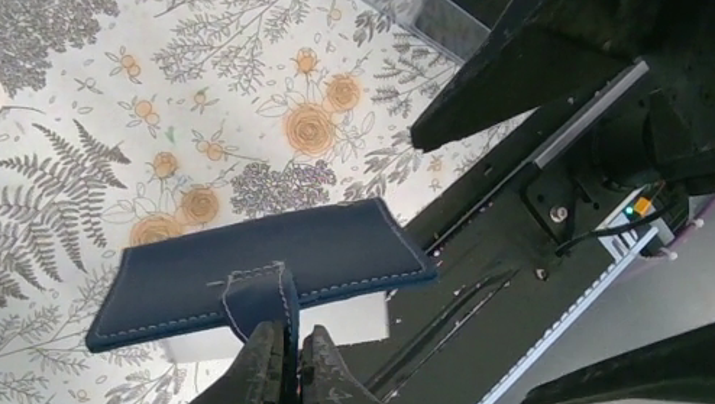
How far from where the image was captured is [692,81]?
0.628 ft

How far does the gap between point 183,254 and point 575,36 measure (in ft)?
0.475

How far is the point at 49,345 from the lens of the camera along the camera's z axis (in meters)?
0.412

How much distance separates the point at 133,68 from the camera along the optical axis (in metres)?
0.457

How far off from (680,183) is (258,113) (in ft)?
1.047

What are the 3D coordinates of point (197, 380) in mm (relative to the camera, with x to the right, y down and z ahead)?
(-119, 132, 443)

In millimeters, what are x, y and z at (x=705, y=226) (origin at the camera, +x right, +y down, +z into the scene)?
(323, 24, 610)

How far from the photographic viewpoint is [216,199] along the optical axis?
1.528 feet

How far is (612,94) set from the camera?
1.944 feet

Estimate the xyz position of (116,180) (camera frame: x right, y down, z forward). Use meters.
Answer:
(-0.176, -0.016, 0.442)

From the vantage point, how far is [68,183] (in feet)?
1.414

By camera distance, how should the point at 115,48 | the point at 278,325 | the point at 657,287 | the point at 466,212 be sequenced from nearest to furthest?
the point at 278,325 < the point at 115,48 < the point at 466,212 < the point at 657,287

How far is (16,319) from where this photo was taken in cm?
40.7

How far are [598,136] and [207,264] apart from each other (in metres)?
0.453

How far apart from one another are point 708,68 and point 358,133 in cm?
34.3

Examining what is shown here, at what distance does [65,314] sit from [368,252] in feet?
1.015

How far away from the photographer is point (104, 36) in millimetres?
453

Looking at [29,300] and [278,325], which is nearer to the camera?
[278,325]

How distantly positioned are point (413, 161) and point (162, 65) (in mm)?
212

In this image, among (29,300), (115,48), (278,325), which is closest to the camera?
(278,325)

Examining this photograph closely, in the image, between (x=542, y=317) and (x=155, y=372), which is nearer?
(x=155, y=372)

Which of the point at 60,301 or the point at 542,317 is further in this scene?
the point at 542,317

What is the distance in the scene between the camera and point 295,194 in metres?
0.487
